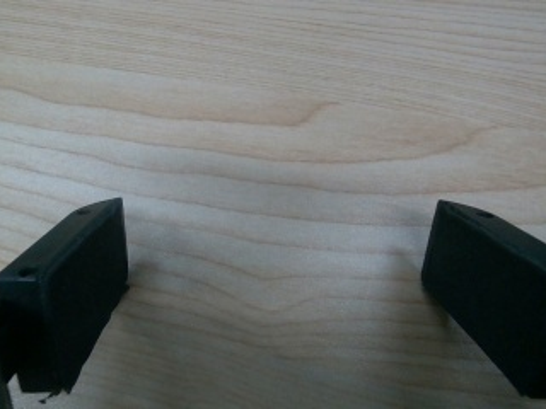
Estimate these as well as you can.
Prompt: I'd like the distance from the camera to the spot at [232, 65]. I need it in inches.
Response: 5.4

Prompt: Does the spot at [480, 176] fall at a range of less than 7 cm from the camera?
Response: nope

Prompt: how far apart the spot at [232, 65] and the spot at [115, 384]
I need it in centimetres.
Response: 11.2

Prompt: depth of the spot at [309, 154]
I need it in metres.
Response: 0.122

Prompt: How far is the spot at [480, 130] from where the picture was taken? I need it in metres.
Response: 0.132

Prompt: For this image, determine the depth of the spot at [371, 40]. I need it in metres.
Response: 0.150

